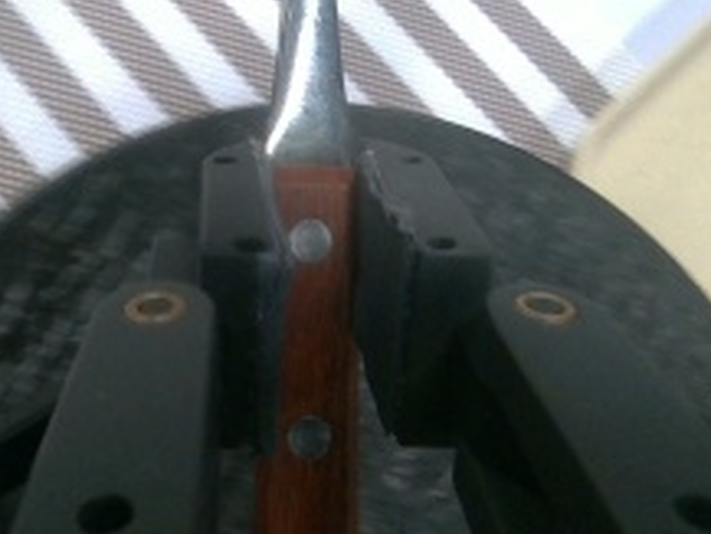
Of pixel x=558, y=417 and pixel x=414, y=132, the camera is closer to pixel x=558, y=417.
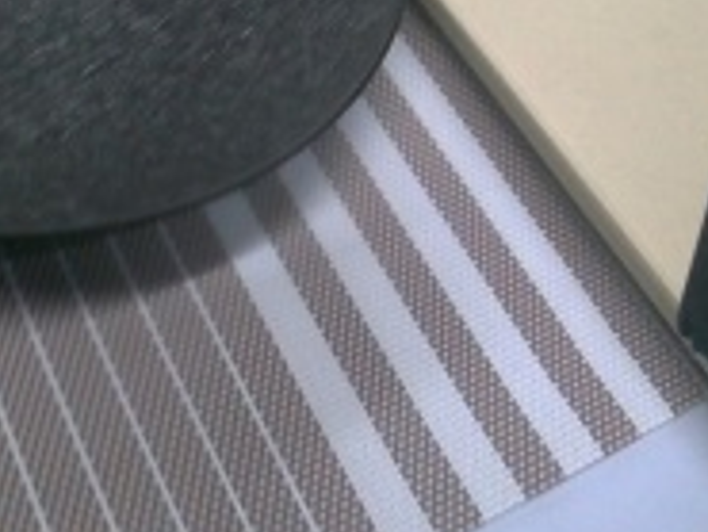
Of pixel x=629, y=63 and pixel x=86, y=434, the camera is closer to pixel x=86, y=434.
